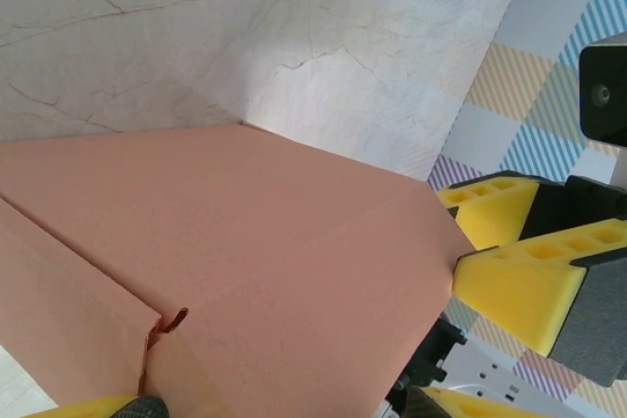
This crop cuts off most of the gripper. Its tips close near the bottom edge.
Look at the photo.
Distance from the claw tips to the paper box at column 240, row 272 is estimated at 32 millimetres.
